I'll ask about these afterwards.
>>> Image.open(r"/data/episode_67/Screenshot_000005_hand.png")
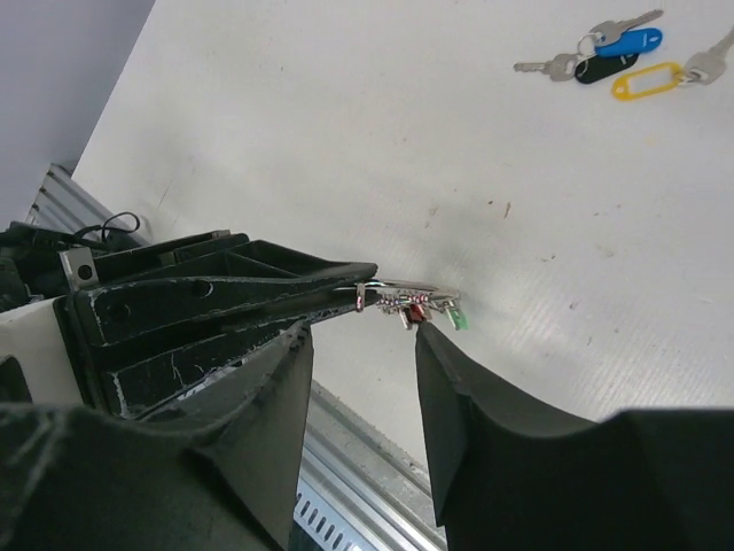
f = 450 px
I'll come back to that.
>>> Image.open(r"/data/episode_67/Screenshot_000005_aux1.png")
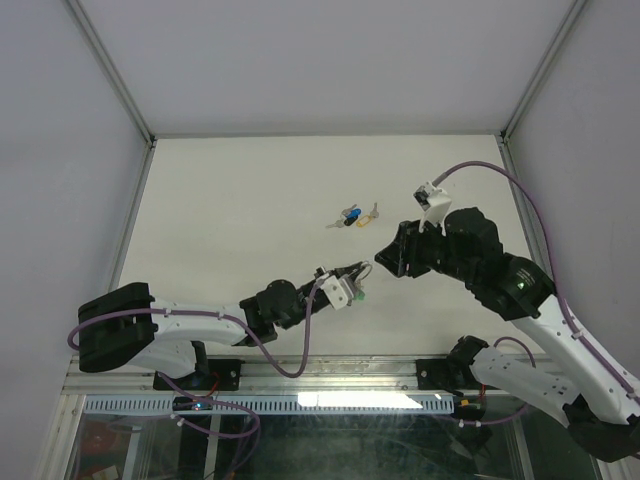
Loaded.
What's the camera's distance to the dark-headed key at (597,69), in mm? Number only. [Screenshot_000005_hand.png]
371
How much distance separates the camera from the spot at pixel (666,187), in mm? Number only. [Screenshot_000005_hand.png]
340
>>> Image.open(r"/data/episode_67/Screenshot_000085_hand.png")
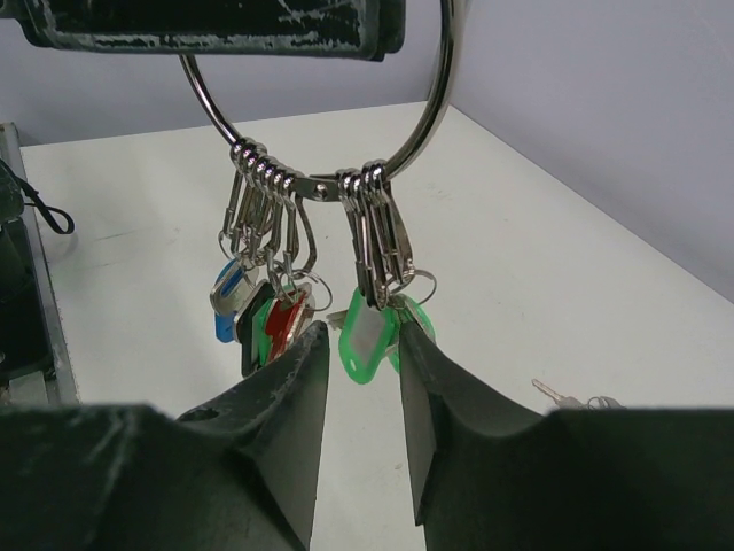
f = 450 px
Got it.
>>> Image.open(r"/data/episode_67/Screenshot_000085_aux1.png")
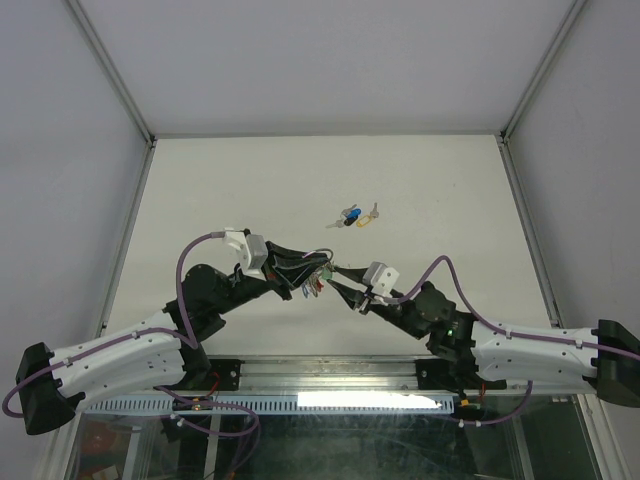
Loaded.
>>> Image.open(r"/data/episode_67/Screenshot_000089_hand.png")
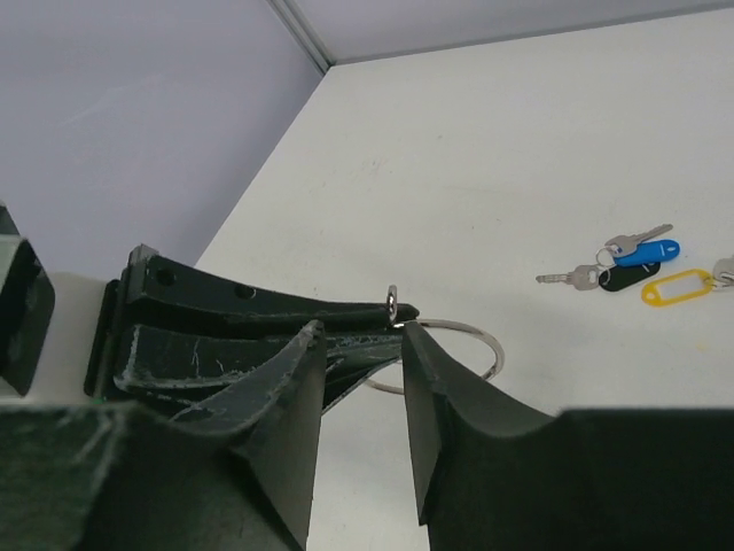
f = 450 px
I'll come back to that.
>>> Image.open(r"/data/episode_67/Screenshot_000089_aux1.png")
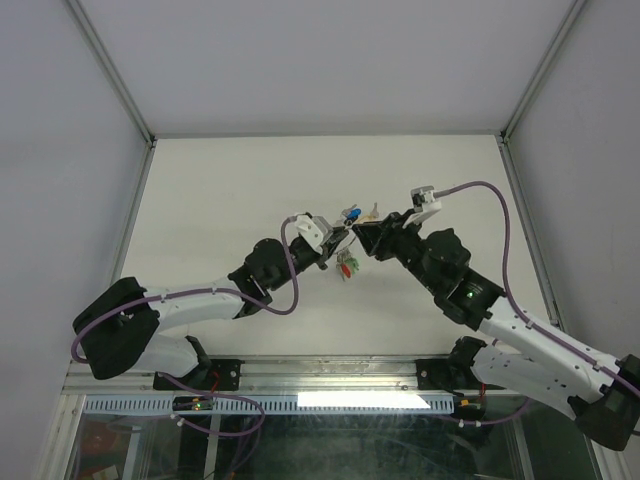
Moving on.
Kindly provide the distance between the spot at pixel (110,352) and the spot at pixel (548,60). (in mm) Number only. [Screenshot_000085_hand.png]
736
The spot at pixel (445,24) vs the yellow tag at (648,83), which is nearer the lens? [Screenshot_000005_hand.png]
yellow tag at (648,83)
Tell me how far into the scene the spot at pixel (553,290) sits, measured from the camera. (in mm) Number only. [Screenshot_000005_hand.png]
365
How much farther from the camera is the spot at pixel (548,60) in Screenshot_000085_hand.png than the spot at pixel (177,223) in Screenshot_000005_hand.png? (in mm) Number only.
145
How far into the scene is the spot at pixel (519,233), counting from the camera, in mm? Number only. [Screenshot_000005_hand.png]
383
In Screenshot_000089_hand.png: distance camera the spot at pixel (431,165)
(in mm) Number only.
567
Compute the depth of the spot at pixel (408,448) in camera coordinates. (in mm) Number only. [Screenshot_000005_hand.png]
399
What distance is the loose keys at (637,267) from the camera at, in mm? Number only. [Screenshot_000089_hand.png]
368
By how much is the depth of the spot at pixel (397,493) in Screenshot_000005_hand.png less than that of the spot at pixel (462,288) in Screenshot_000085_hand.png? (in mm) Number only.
100
